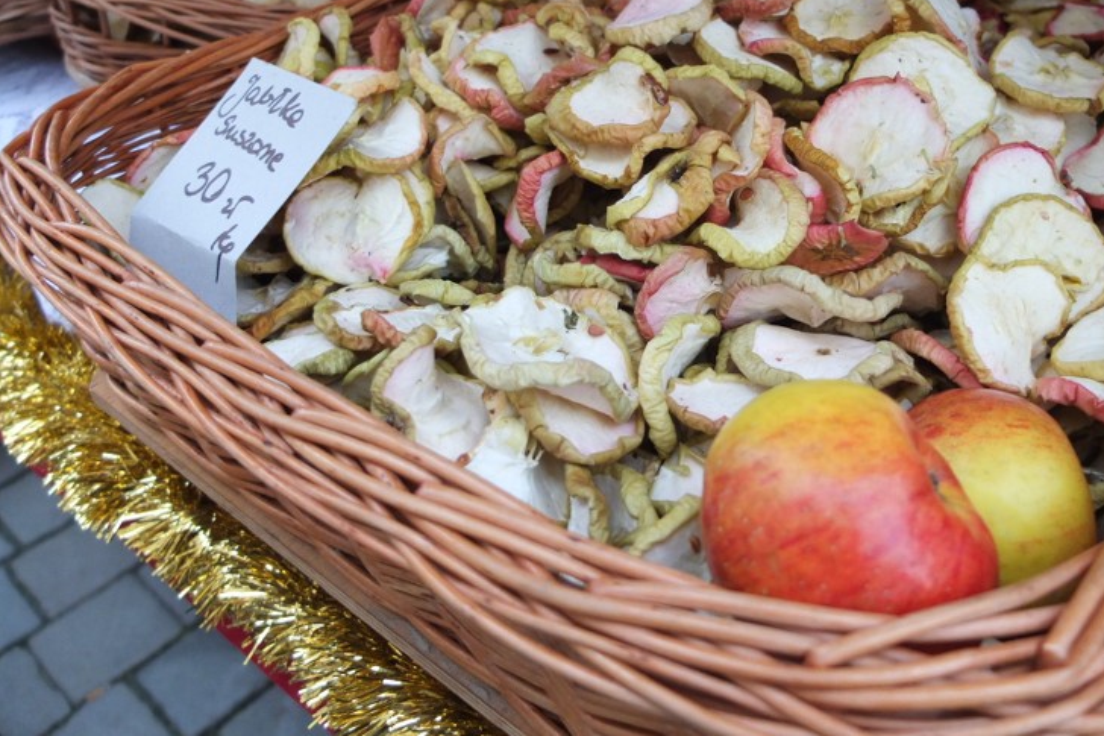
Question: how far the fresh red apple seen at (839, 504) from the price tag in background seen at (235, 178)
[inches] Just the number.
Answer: 9.9

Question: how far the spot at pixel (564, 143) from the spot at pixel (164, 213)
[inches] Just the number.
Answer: 5.8

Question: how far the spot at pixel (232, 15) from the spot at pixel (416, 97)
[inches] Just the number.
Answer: 6.6

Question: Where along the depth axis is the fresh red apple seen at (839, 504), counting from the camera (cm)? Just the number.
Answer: 31.3

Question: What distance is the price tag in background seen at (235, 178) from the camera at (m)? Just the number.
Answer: 0.445

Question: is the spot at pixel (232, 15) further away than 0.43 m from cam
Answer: yes

